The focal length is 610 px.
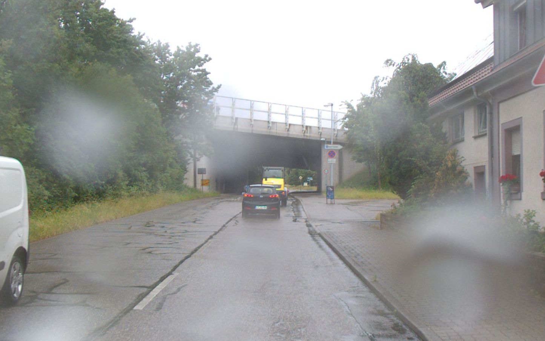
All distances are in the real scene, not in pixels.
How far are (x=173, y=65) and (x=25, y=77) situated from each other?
37066 mm

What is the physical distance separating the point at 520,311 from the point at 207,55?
5734 cm

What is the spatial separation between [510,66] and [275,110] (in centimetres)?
7081

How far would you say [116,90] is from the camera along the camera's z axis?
1246 inches

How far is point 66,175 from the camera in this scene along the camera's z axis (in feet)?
83.4

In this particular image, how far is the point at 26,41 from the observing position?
84.9 feet

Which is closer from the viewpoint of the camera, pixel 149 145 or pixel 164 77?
pixel 149 145

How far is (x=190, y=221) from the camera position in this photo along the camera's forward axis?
22750mm

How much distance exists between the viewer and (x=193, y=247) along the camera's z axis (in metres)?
13.9

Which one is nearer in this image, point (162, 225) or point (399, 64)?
point (162, 225)

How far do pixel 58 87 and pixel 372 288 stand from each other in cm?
2266

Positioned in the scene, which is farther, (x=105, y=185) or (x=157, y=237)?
(x=105, y=185)

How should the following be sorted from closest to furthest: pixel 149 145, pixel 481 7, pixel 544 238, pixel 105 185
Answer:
pixel 481 7
pixel 544 238
pixel 105 185
pixel 149 145

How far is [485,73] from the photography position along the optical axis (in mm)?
5765

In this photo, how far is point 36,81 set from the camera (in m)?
24.0

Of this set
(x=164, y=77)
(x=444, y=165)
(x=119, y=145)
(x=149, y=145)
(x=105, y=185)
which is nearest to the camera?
(x=444, y=165)

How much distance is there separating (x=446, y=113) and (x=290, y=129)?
5650 cm

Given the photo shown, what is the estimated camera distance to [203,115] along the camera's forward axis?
58.8 meters

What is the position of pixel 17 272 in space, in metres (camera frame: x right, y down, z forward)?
(-3.13, 1.18, 7.45)

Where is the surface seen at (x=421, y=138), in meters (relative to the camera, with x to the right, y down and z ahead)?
(4.65, -0.95, 19.08)

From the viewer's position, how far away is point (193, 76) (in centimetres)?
5803

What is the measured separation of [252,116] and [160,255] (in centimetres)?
6238

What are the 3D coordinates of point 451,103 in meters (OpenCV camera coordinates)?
(5.63, -2.01, 19.24)
